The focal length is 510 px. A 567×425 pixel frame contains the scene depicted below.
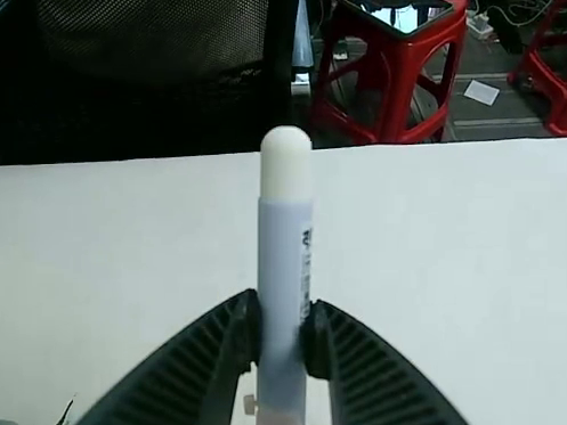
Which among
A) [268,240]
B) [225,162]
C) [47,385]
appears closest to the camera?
[268,240]

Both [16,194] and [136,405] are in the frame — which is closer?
[136,405]

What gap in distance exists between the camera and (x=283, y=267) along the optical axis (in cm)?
12.9

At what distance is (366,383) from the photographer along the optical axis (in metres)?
0.10

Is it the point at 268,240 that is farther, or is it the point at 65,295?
the point at 65,295

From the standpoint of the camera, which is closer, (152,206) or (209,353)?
(209,353)

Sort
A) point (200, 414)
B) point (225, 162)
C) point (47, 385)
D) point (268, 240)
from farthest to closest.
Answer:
point (225, 162) → point (47, 385) → point (268, 240) → point (200, 414)

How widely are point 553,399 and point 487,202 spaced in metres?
0.20

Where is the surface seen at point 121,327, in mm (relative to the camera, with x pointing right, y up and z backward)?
(-121, -86, -387)

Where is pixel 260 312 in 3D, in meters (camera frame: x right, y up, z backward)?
(-0.006, -0.026, -0.132)

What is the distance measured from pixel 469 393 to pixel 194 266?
23.9 cm

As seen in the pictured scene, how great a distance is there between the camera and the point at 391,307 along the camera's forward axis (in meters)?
0.44

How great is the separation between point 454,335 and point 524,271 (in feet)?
0.33

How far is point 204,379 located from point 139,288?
1.069 ft

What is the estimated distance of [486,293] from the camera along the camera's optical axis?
0.45 meters

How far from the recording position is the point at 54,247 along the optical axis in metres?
0.43

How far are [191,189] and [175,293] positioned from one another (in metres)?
0.11

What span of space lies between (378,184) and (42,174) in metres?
0.32

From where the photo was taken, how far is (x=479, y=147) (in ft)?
1.84

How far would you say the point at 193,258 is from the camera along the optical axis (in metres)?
0.43

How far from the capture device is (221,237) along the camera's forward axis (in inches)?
17.34

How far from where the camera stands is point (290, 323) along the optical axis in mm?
130

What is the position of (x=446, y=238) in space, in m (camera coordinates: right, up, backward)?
(0.155, -0.025, -0.483)
